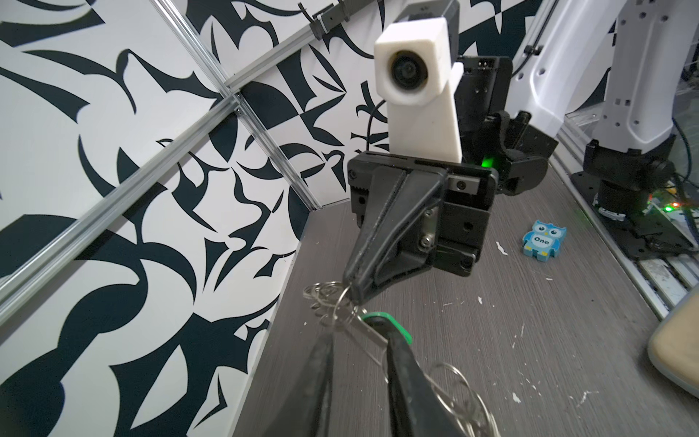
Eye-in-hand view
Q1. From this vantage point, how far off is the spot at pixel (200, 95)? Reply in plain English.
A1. Seen from the camera, the spot at pixel (200, 95) lies at a depth of 24.8 in.

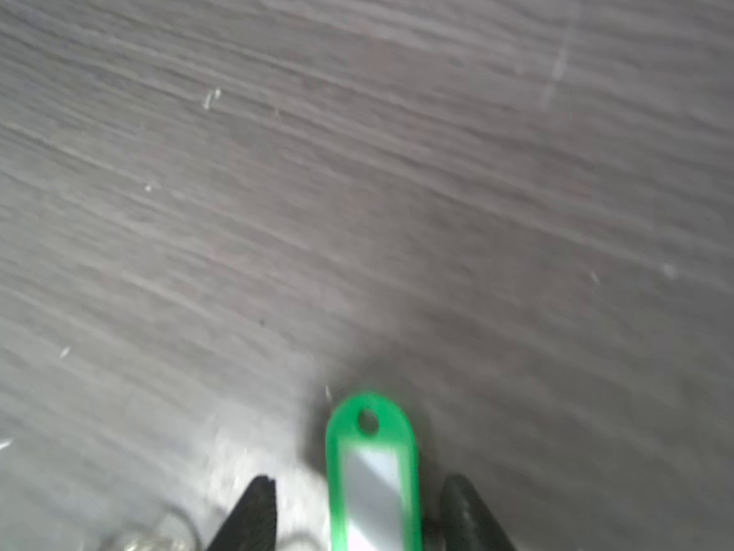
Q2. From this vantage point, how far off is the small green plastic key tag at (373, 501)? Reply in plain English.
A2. Seen from the camera, the small green plastic key tag at (373, 501) lies at a depth of 4.0 in.

